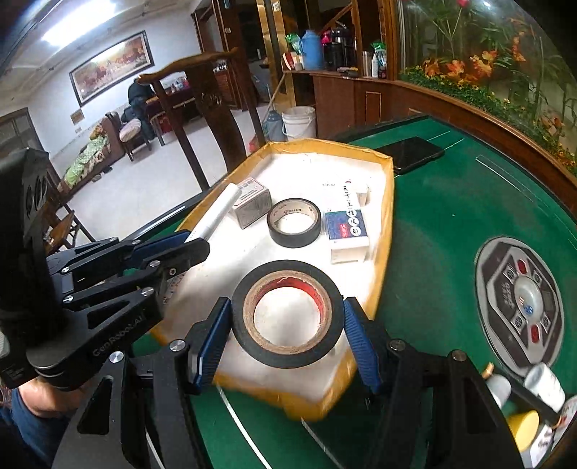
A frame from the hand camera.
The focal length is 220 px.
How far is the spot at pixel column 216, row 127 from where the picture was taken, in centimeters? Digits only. 70.0
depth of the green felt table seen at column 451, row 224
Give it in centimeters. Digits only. 22.3
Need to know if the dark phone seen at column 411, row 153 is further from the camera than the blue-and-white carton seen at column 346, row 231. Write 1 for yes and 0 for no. 1
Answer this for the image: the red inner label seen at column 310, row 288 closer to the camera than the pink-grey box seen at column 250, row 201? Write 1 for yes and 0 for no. 1
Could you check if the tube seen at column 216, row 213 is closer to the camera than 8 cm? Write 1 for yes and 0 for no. 0
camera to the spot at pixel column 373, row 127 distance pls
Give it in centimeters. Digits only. 40.4
